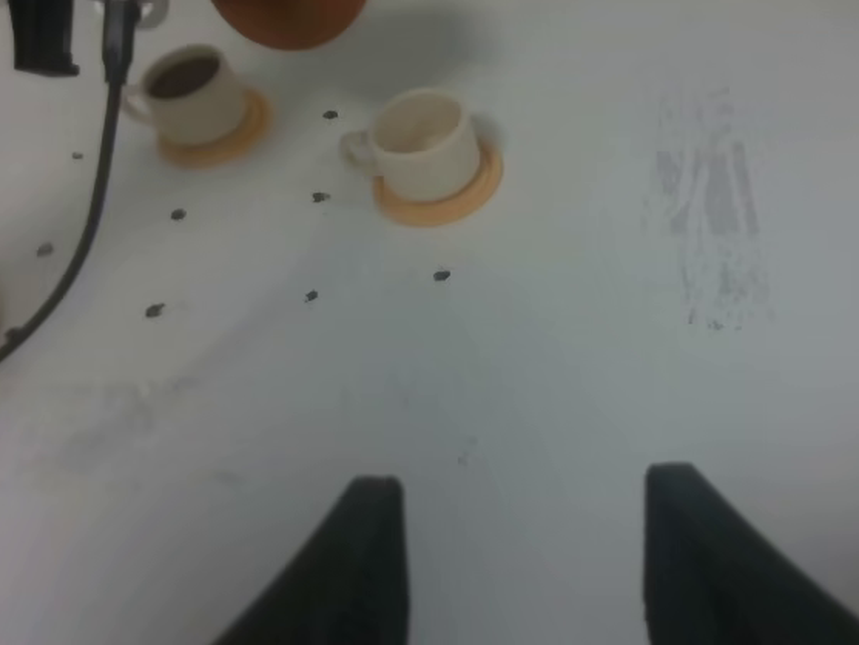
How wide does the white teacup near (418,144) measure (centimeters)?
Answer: 5.5 cm
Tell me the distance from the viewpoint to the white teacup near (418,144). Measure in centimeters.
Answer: 52.1 cm
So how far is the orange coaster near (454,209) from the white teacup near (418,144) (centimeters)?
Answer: 4.7 cm
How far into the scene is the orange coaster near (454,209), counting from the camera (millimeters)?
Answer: 501 mm
